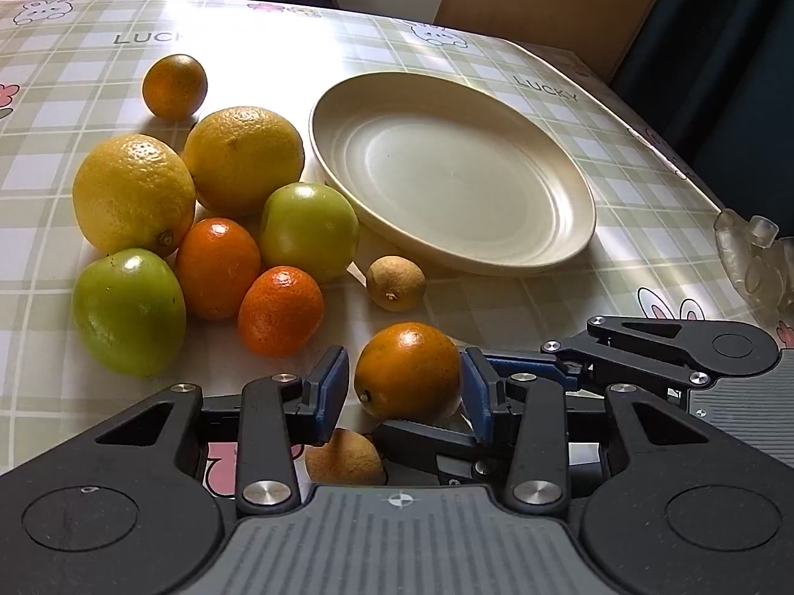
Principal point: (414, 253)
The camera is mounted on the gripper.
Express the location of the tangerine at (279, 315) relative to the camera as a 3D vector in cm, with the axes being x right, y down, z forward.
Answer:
(-4.5, 2.5, 16.6)
